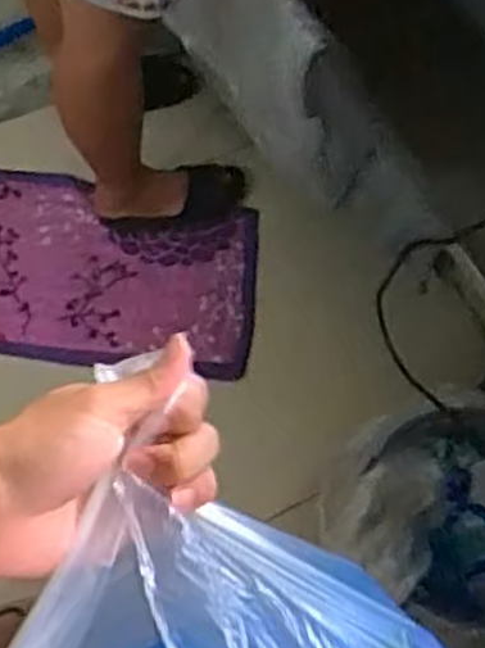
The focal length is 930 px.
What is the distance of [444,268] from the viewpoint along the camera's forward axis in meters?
1.228

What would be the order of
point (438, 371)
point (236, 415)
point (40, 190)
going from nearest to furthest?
point (438, 371), point (236, 415), point (40, 190)

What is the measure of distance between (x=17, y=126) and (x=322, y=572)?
1281 mm

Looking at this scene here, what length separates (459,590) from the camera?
109.4cm

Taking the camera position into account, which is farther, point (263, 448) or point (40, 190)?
point (40, 190)

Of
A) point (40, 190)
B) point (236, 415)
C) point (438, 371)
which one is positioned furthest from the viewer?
point (40, 190)

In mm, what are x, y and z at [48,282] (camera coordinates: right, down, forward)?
(-321, -69, 1534)

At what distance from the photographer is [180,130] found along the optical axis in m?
1.659

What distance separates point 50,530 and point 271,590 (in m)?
0.110

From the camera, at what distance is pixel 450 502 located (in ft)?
3.741

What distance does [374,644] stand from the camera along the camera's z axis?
1.594 feet

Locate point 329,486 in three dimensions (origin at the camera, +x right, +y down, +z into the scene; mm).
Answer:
(115, 214, 1259)

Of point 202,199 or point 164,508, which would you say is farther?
point 202,199

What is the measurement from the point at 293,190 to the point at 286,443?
17.87 inches

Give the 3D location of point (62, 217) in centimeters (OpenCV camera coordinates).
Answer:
(-30.7, -18.2, 157.1)

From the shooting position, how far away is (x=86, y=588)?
0.447 meters

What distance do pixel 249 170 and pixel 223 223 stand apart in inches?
4.26

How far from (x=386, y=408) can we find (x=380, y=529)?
9.17 inches

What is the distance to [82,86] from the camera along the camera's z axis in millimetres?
1585

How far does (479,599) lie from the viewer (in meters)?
1.088

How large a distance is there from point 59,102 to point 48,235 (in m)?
0.244

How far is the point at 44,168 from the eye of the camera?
159.9cm

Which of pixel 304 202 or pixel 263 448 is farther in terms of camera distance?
pixel 304 202
